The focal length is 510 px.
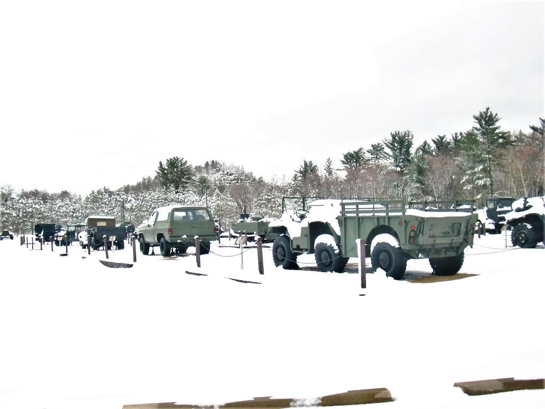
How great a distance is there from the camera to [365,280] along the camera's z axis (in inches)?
366

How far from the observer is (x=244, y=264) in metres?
14.8

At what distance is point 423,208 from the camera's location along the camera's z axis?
1179 cm

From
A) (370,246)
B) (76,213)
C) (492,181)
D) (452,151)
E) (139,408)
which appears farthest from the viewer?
(76,213)

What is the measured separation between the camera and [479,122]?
51.0 metres

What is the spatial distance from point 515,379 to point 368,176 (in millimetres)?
51009

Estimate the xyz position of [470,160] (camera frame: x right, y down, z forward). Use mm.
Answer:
(20233, -4481, 52062)

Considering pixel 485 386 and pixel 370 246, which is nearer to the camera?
pixel 485 386

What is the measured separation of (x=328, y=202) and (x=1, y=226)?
69.4m

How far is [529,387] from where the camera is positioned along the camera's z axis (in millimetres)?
4320

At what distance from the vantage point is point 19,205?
74250 millimetres

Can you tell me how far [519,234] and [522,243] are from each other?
31 cm

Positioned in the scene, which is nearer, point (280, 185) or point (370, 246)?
point (370, 246)

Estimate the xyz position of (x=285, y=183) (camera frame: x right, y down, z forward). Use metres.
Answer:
(1.60, -2.51, 60.94)

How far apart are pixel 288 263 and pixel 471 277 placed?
502cm

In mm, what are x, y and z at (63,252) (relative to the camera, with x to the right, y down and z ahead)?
(-11064, 2524, 26984)

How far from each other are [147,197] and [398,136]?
102 ft

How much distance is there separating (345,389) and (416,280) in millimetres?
6755

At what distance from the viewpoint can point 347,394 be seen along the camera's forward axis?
13.4ft

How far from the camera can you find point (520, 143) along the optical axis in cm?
5250

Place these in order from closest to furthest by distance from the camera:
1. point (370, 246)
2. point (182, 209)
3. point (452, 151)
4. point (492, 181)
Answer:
point (370, 246), point (182, 209), point (492, 181), point (452, 151)

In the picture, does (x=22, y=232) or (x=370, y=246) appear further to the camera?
(x=22, y=232)

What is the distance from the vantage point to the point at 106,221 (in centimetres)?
3294
